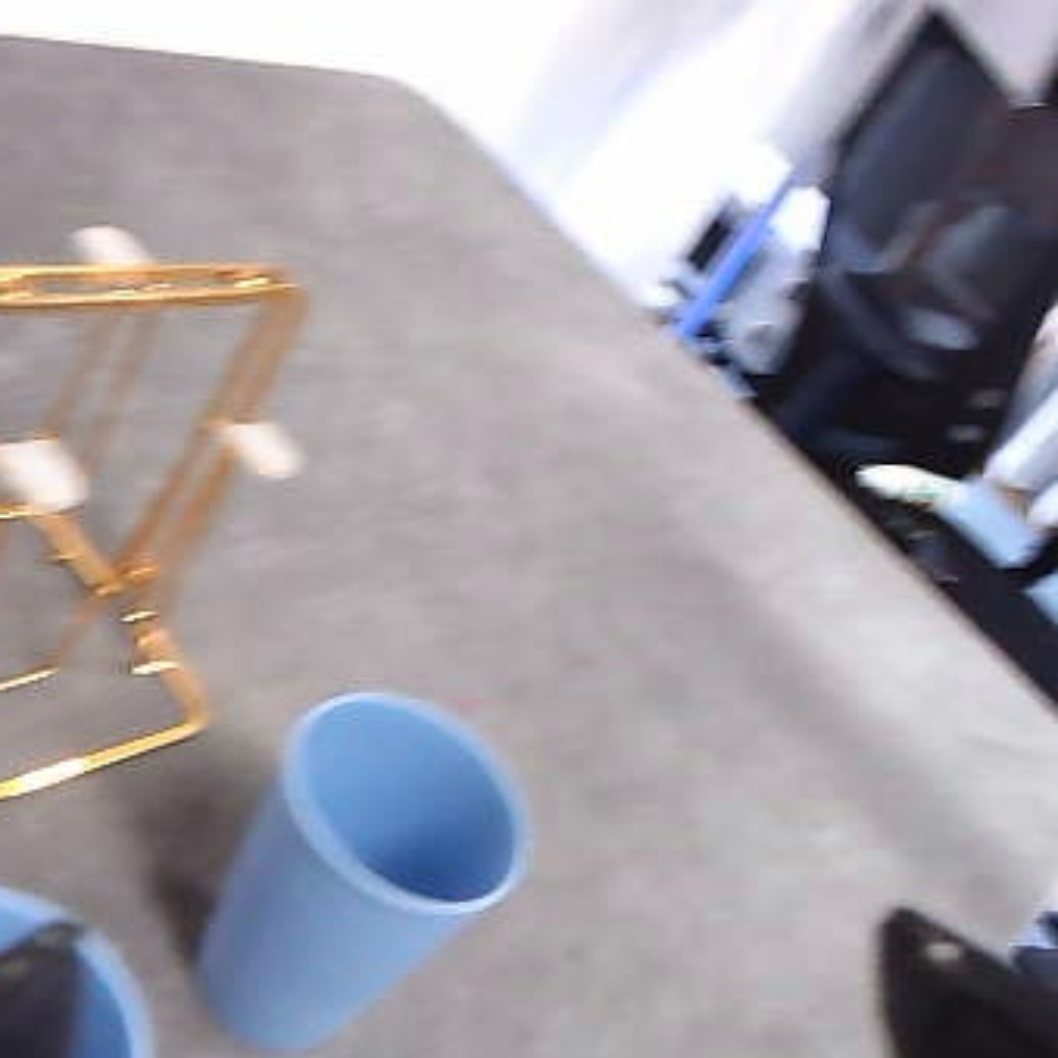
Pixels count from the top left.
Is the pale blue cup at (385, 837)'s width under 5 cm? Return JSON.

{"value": false}

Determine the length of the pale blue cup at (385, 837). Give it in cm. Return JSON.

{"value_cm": 12.3}

